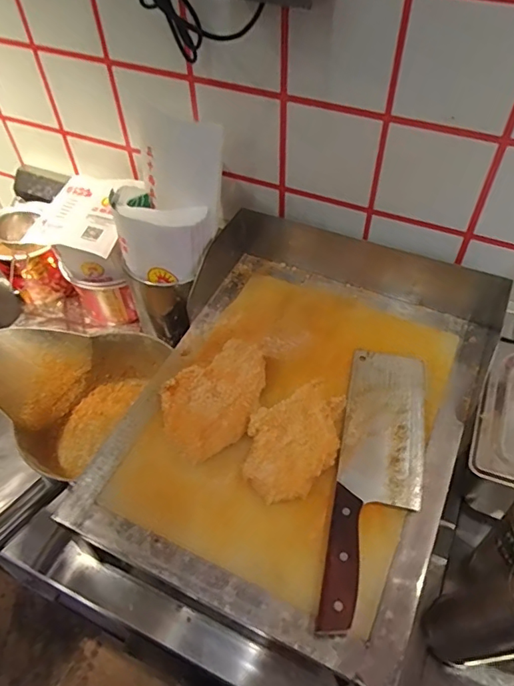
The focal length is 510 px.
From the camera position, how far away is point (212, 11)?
52.7 cm

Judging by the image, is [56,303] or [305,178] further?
[56,303]

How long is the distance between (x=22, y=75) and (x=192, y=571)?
73.6cm

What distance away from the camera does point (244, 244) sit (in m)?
0.71

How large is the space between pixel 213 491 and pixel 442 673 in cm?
29.9

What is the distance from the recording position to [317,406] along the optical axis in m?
0.53

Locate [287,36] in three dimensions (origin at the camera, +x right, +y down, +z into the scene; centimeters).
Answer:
(3.1, -31.2, 52.1)

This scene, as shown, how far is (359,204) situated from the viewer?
0.62 metres

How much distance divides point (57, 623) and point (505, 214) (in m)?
1.29

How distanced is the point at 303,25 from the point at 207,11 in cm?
10.4

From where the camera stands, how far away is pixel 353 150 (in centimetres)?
57.6

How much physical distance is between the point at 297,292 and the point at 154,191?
0.22m

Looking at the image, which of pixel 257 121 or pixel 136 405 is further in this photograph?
pixel 257 121

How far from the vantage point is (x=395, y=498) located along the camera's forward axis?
1.598ft

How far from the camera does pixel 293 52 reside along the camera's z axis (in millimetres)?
528

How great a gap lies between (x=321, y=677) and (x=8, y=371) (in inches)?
19.85

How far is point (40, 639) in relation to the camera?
1.23 metres

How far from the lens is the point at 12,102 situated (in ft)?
2.61

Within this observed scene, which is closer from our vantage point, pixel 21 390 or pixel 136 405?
pixel 136 405

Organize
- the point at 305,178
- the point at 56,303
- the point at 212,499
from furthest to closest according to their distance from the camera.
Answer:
the point at 56,303 → the point at 305,178 → the point at 212,499

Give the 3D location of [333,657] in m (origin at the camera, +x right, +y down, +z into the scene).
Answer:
(0.062, 0.253, 0.412)

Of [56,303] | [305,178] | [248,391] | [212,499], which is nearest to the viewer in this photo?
[212,499]

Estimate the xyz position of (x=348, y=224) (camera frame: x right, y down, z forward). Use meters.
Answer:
(0.116, -0.151, 0.650)
